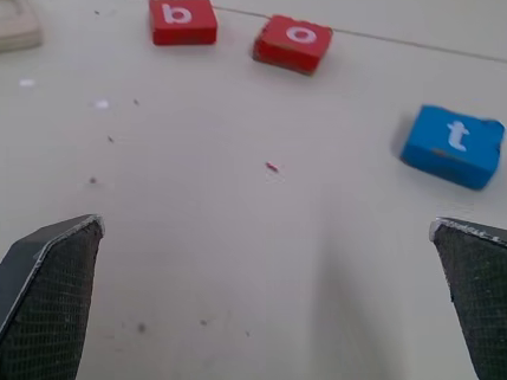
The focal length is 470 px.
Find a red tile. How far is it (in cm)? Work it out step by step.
Pixel: (183, 19)
Edges: (150, 20), (215, 20)
Apparent size = 215 − 150 = 65 px
Real size ≈ 3.3 cm
Distance = focal length × real size ÷ apparent size = 470 × 3.3 ÷ 65 = 23.9 cm
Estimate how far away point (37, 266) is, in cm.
7.2
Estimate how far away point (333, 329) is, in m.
0.134
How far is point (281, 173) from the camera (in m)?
0.179
